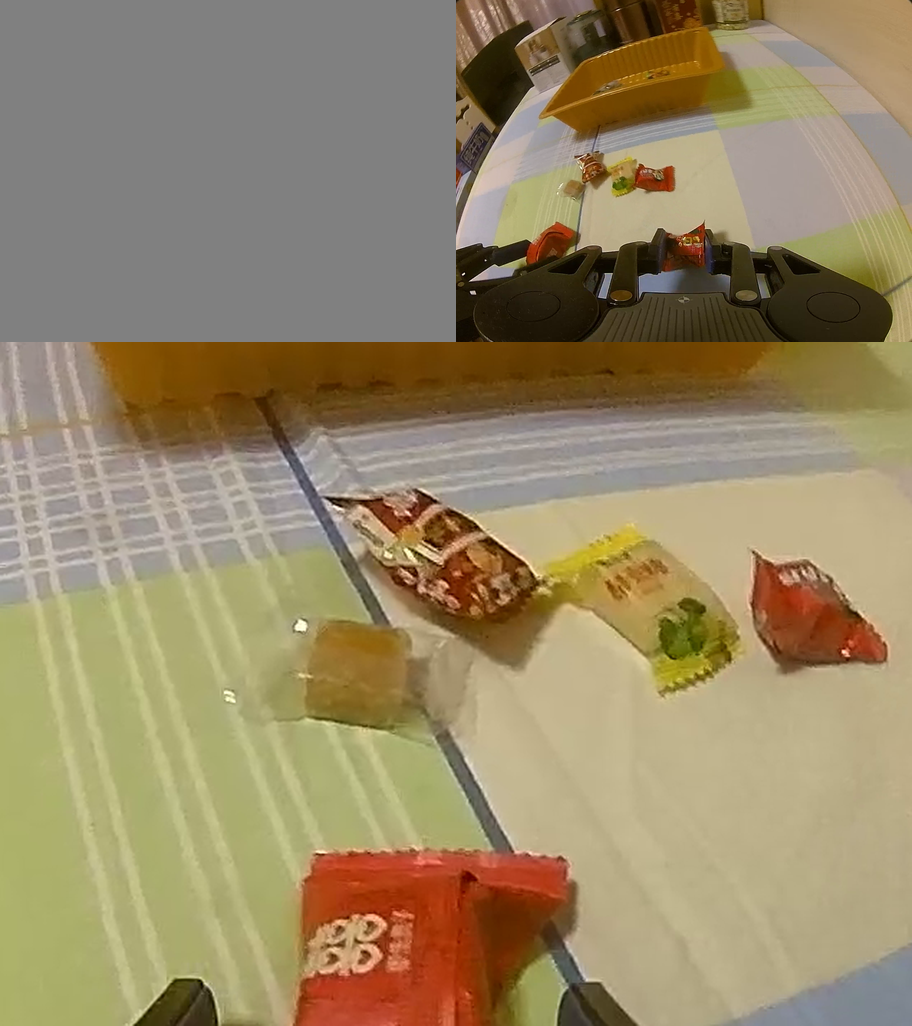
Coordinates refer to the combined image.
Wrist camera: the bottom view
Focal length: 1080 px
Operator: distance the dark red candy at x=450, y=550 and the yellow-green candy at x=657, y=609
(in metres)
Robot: 0.05m
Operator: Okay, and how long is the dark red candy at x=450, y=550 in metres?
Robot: 0.05m
